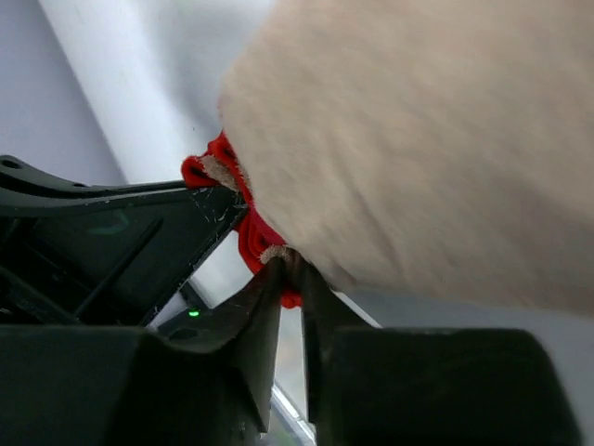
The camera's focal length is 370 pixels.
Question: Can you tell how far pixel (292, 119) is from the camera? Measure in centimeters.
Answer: ~9.8 cm

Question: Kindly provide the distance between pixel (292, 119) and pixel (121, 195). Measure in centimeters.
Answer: ~8.8 cm

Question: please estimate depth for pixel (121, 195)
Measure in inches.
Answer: ~5.8 in

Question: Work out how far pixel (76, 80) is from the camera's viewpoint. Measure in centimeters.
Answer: ~52.7 cm

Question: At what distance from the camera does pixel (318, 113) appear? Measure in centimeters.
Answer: ~9.1 cm

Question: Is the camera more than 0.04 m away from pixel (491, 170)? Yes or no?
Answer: Yes

